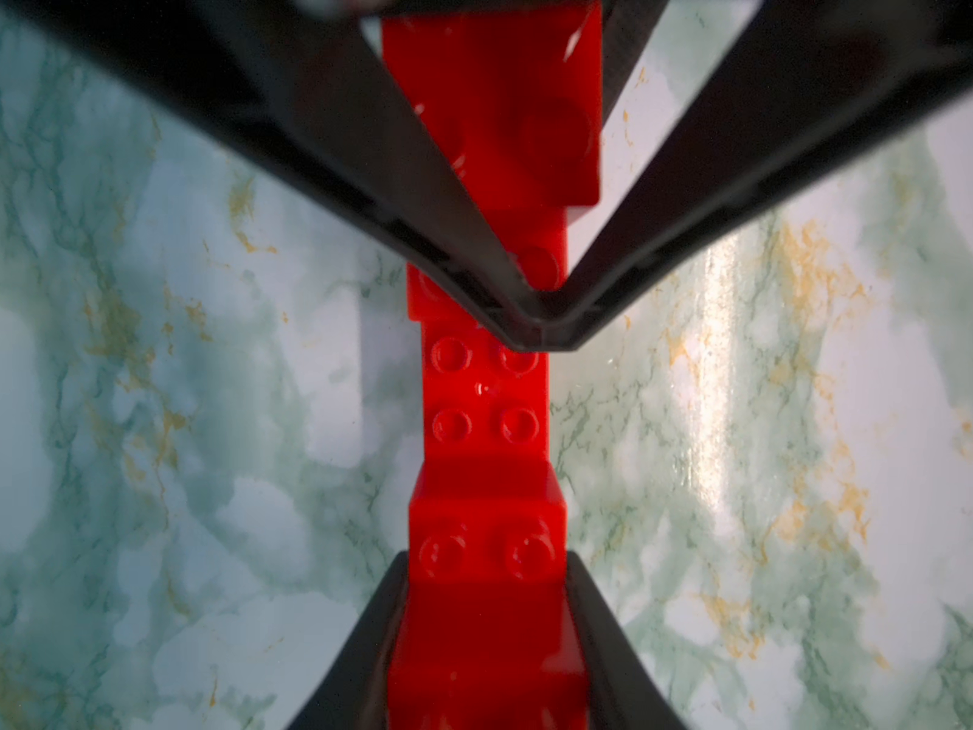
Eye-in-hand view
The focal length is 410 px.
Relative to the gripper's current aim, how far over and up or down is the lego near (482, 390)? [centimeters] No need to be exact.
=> 0 cm to the right, 4 cm up
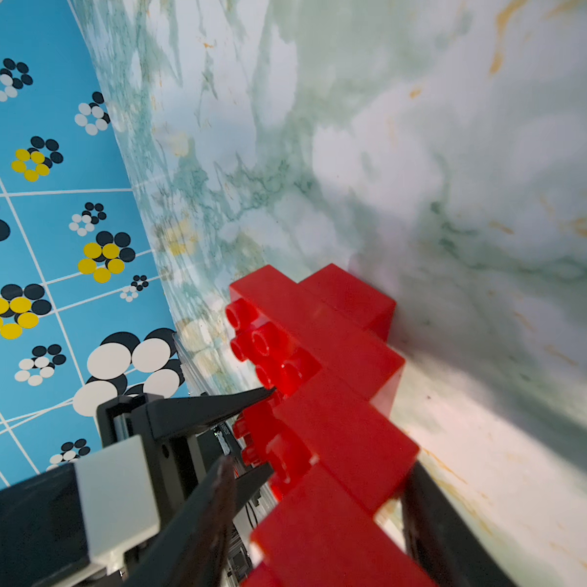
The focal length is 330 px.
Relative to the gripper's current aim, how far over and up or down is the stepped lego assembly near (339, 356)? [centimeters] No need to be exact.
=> 1 cm to the right, 3 cm up
